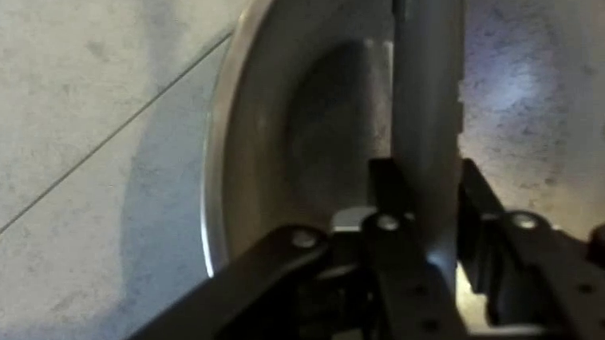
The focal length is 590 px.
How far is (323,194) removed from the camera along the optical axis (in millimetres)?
235

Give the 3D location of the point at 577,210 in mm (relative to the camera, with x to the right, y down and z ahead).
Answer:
(107, 16, 226)

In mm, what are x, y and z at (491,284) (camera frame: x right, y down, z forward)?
(44, 27, 137)

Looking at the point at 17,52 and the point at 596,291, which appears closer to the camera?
the point at 596,291

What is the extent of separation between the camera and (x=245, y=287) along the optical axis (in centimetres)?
10.7

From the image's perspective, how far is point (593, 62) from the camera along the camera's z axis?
214 mm

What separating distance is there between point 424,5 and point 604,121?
0.112 m

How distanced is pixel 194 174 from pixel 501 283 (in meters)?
0.132

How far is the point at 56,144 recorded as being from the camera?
0.663 feet

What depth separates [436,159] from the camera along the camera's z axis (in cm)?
14.8

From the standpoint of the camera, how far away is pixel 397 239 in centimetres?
12.2

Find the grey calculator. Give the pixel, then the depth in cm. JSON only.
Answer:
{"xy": [429, 61], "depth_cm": 14.8}

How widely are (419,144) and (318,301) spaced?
0.051m

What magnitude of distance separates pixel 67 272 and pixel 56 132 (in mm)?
51

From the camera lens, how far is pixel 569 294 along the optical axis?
96 mm

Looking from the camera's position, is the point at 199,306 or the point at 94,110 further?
the point at 94,110

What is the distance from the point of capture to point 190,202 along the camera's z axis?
229 mm

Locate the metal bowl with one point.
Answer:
(257, 15)

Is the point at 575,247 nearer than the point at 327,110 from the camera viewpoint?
Yes
